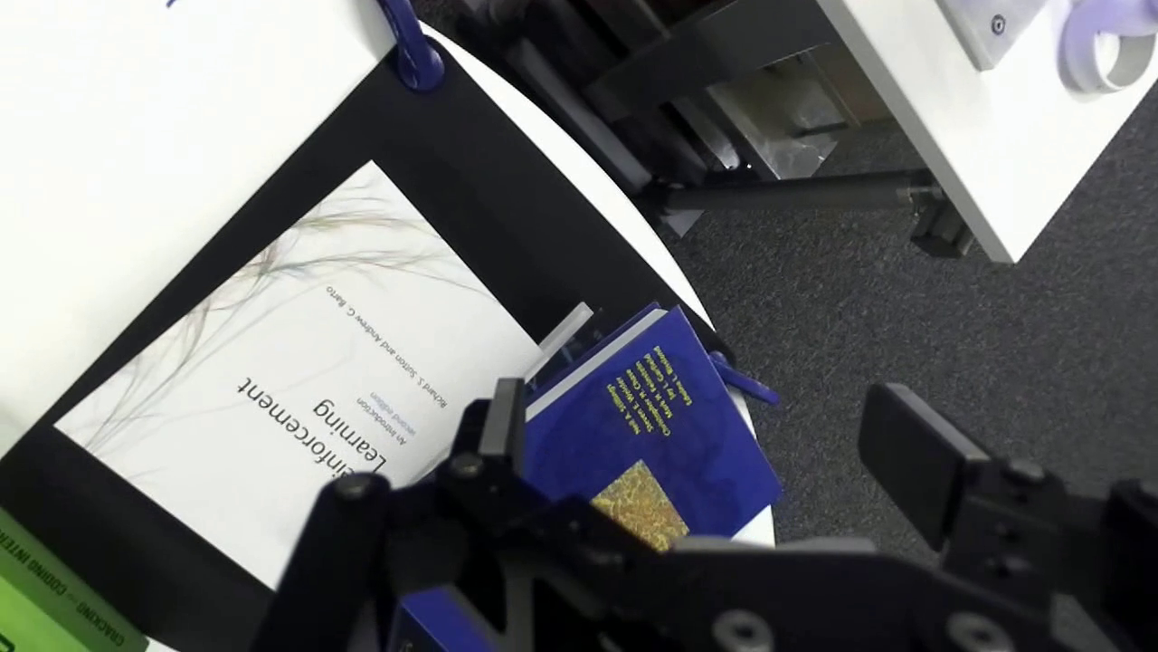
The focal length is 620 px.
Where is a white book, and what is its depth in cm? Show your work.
Pixel: (311, 381)
Edge pixels: (167, 509), (462, 262)
Span in pixels = sqrt((462 - 167)**2 + (509 - 262)**2) = 385 px
Actual span ~ 23.6 cm
Depth = focal length * actual span / span in pixels = 620 * 23.6 / 385 = 38.0 cm
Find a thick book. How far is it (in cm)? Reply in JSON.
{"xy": [58, 618], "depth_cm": 37.1}
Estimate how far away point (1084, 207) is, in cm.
172.8
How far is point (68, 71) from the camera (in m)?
0.364
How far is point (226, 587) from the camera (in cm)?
43.4
